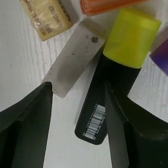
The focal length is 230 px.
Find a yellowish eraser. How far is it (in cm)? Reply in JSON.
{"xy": [46, 11], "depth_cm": 14.3}
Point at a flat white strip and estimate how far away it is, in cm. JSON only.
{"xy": [72, 58], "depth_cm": 15.3}
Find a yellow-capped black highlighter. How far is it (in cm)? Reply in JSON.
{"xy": [130, 39], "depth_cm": 13.9}
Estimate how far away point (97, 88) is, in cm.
15.7
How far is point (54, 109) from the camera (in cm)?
18.5
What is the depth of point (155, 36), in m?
0.14
